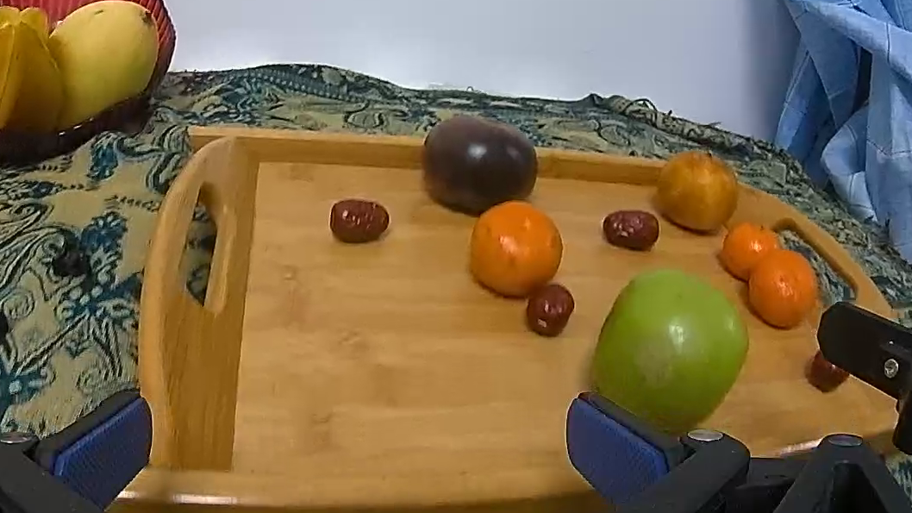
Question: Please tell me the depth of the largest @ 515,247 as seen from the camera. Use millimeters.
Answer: Somewhere near 272mm.

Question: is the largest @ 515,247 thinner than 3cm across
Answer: no

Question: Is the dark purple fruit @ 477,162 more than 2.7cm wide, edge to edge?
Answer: yes

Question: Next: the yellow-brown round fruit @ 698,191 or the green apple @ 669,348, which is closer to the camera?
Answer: The green apple, it seems.

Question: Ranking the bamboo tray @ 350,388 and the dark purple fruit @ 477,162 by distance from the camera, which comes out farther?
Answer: The dark purple fruit is further away.

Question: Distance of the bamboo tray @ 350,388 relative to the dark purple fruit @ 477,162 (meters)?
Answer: Just about 0.152m.

